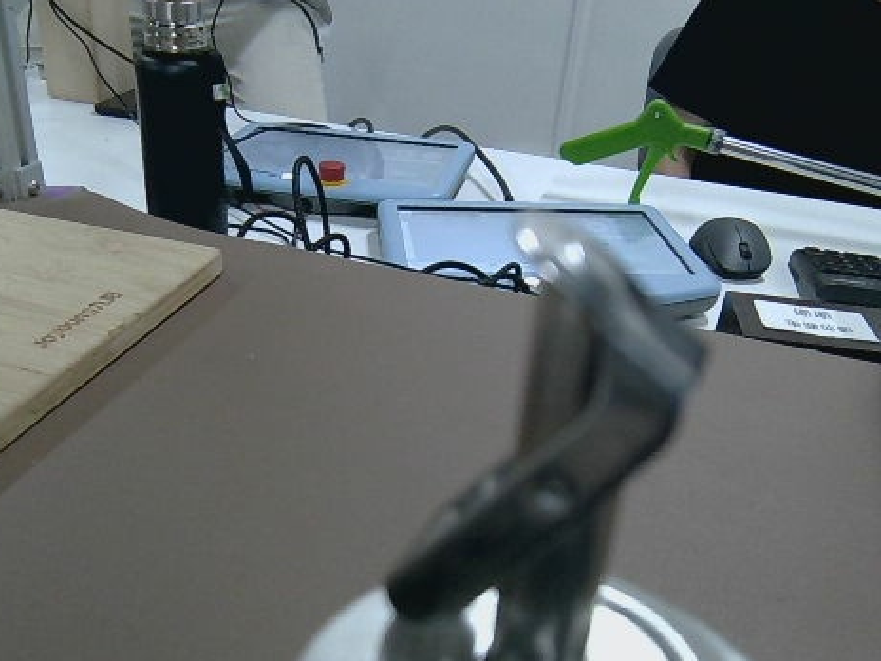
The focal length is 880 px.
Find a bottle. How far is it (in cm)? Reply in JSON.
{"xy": [179, 67], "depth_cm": 70.8}
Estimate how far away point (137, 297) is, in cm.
48.8
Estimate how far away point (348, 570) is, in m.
0.34
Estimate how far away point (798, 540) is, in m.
0.37
